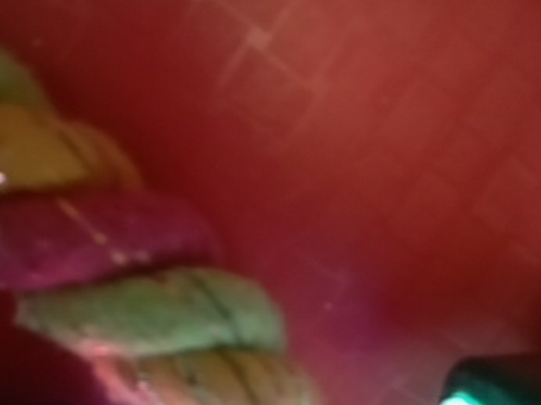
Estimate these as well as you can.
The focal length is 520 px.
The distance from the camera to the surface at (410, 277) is six centimetres.
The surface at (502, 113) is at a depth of six centimetres.
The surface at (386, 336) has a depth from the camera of six centimetres.
